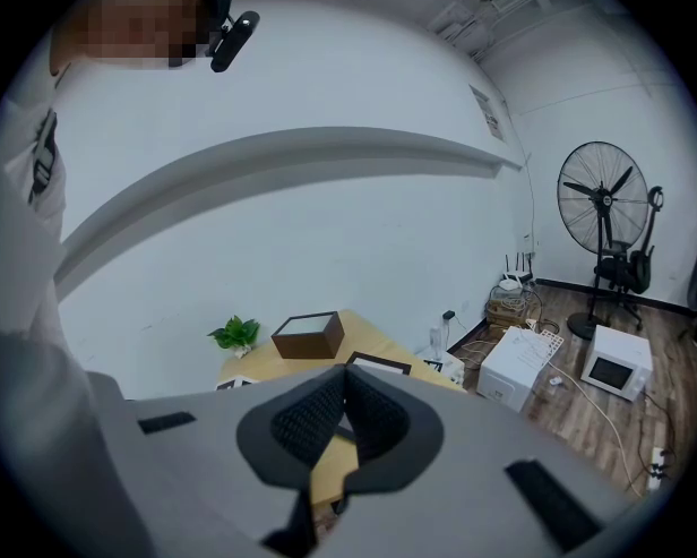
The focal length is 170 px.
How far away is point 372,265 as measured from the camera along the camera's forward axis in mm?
872

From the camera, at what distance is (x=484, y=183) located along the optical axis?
1240mm

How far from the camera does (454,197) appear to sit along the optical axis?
42.22 inches

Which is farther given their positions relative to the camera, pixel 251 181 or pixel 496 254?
pixel 496 254

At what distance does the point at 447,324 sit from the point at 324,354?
1.06 m

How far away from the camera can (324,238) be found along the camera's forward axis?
0.76m

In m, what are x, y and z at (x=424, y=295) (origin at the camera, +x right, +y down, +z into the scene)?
(0.490, 0.108, 1.041)

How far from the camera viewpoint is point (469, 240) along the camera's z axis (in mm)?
1176

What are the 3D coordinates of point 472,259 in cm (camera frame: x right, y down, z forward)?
(100.8, -15.9, 121.5)

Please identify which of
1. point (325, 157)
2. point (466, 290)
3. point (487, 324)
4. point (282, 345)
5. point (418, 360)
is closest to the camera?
point (418, 360)

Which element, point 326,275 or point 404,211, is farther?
point 404,211

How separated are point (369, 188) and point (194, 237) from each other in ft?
2.77

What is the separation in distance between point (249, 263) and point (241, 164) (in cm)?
43.5

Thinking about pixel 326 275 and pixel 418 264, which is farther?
pixel 418 264

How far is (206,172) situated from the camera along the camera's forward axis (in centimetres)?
52.7

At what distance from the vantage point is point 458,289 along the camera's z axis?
1180mm

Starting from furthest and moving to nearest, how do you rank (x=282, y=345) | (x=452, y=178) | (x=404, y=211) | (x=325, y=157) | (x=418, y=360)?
(x=452, y=178) > (x=404, y=211) > (x=325, y=157) > (x=282, y=345) > (x=418, y=360)

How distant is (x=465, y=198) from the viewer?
112.6cm

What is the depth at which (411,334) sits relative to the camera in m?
1.04

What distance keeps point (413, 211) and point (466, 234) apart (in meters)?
0.58

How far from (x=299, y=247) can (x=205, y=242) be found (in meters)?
0.40

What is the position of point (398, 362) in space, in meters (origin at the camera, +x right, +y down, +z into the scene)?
(0.131, 0.217, 0.406)

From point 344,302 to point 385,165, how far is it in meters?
0.78
